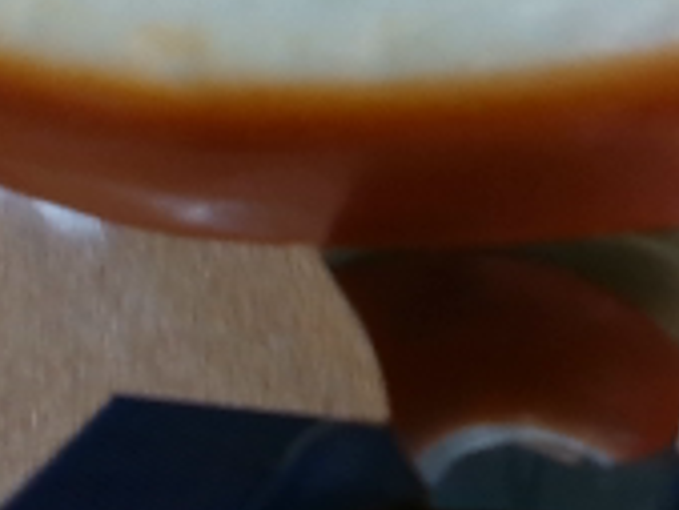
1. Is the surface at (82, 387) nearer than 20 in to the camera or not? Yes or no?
Yes.
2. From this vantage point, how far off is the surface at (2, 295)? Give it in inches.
11.2
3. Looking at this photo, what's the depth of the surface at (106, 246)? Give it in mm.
283
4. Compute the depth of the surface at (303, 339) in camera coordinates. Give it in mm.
273
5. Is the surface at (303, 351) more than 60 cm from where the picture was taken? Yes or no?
No.
